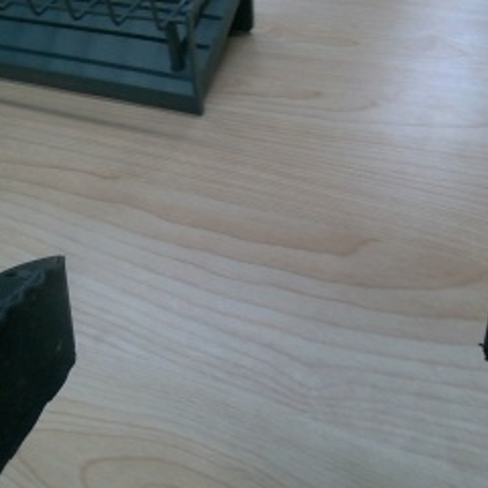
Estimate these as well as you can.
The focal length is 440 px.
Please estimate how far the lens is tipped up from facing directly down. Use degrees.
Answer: 34
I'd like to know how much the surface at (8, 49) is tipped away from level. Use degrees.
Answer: 16
